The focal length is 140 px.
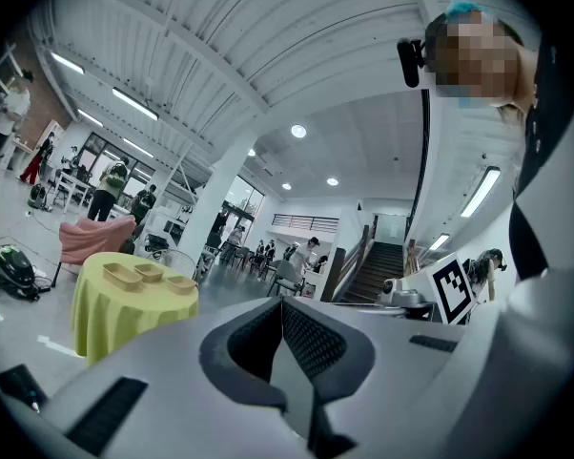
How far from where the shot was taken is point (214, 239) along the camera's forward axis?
382.9 centimetres

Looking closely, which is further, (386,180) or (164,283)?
(386,180)

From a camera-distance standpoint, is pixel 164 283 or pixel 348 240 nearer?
pixel 164 283

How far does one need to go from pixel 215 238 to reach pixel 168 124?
3049 millimetres

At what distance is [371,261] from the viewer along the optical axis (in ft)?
13.071

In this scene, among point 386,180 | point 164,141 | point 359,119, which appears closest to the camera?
point 164,141

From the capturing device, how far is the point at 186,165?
184.0cm

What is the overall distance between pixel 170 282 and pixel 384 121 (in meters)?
5.704

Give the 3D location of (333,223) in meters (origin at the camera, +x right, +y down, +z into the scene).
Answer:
(2.290, -0.280, 7.003)

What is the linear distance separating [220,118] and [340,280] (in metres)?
3.635

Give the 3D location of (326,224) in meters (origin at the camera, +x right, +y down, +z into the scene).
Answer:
(1.975, -0.235, 7.095)

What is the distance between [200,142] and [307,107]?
2.568m

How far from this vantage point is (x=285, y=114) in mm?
1547

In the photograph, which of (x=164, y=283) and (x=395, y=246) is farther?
(x=395, y=246)

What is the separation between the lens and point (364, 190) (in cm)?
661.1

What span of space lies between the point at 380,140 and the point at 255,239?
6914 millimetres

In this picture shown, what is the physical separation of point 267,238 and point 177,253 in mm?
6222

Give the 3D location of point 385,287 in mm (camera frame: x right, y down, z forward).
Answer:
(128, 76, 162)

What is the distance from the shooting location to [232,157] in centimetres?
180.3

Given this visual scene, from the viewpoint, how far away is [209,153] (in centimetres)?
285.1

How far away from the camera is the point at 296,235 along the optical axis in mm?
7419

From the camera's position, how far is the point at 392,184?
18.831 feet

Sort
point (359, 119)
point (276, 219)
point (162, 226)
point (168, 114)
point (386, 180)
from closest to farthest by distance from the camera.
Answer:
1. point (168, 114)
2. point (359, 119)
3. point (162, 226)
4. point (386, 180)
5. point (276, 219)
